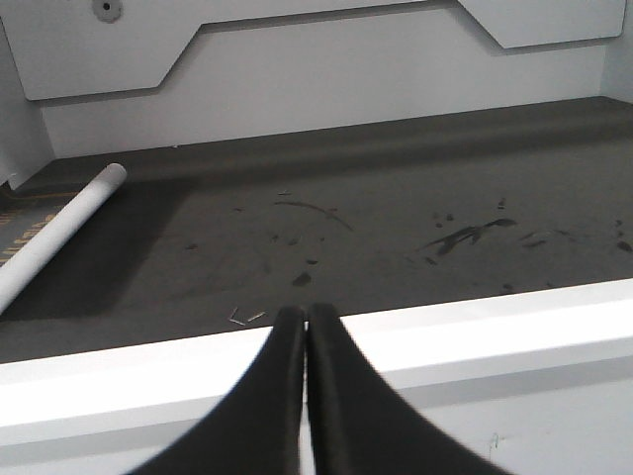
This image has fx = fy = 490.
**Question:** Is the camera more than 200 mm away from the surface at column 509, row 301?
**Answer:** yep

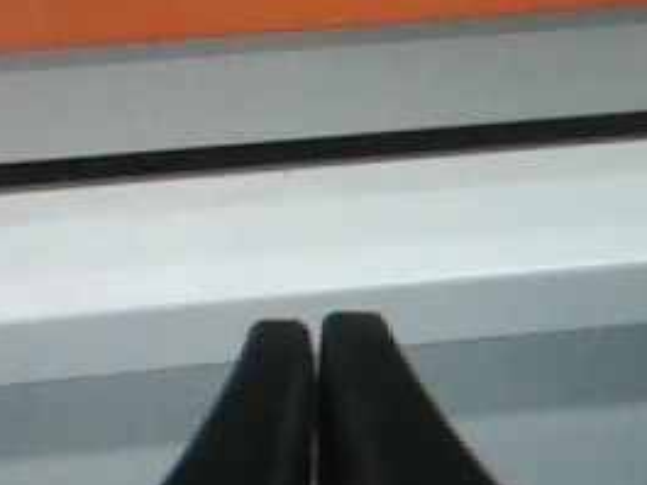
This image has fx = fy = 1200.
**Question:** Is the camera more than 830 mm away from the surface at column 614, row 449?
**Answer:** nope

